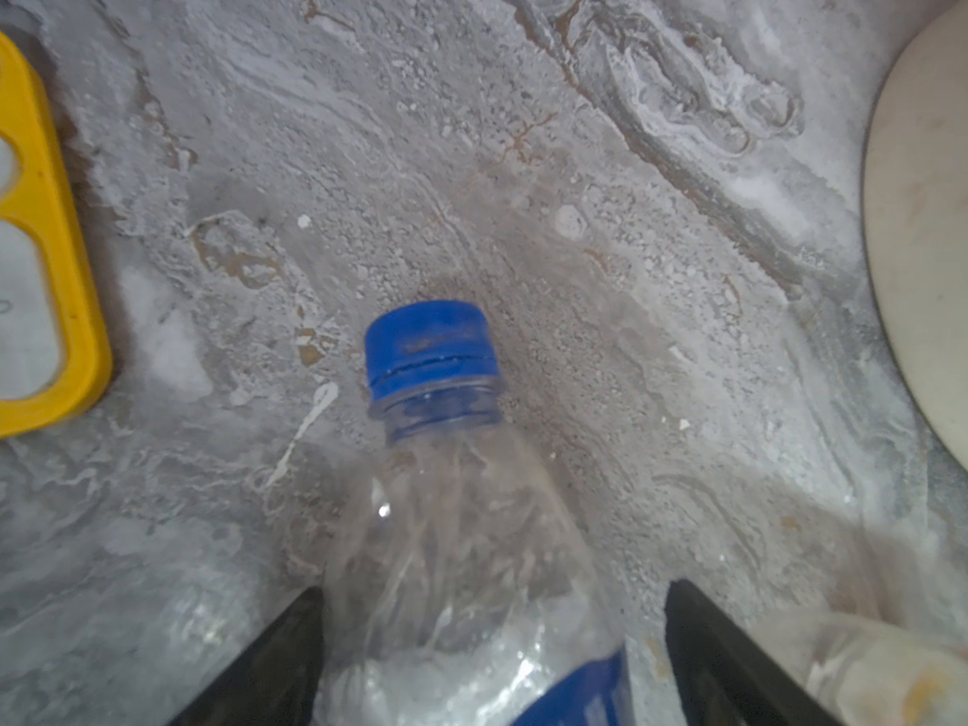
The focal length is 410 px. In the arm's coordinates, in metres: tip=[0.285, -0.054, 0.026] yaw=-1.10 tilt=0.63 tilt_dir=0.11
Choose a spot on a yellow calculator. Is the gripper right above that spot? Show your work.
Yellow calculator: pixel (19, 346)
Spot straight below the gripper: (476, 581)
Gap right in the picture ≈ -0.098 m
Gap up in the picture ≈ 0.054 m
Picture right, in the arm's axes = (cos(yaw), sin(yaw)) = (cos(-1.10), sin(-1.10)) = (0.454, -0.891)
Picture up, in the arm's axes = (-sin(yaw), cos(yaw)) = (0.891, 0.454)
Move = gap right * picture right + gap up * picture up = -0.098 * (0.454, -0.891) + 0.054 * (0.891, 0.454) = (0.004, 0.112) m
New position = tip + move = (0.285, -0.054) + (0.004, 0.112) = (0.289, 0.058) m
Distance to move = sqrt(0.004^2 + 0.112^2) = 0.112 m
Lined up (within 0.02 m)? 0.112 >= 0.02, so no
